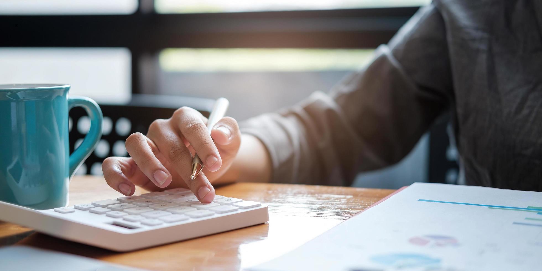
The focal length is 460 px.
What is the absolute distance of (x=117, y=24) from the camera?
1549 mm

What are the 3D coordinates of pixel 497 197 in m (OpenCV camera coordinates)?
(0.21, 0.06, 0.44)

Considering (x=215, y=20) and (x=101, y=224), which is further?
(x=215, y=20)

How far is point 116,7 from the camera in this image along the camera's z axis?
5.24ft

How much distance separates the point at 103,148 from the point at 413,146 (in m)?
0.63

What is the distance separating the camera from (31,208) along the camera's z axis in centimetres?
38

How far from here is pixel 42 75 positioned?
174cm

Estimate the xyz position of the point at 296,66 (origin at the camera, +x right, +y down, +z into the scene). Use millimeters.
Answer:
(79, -217, 1456)

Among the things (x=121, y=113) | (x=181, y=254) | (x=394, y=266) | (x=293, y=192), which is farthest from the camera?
(x=121, y=113)

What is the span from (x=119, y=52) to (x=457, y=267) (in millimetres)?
1538

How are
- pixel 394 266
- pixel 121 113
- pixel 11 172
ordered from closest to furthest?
1. pixel 394 266
2. pixel 11 172
3. pixel 121 113

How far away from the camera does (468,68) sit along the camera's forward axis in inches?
30.3

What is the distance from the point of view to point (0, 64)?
68.5 inches

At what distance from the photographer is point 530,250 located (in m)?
0.29

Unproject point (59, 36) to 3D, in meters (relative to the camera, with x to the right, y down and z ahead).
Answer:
(-0.73, -0.34, 1.60)

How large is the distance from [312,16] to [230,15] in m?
0.27

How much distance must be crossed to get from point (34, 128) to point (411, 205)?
34 cm

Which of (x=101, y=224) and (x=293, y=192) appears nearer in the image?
(x=101, y=224)

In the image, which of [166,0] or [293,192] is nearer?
[293,192]

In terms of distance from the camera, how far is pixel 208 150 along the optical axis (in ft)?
1.49

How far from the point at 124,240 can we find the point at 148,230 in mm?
19

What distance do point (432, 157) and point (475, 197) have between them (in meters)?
0.88

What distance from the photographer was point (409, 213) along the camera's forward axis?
0.38 m
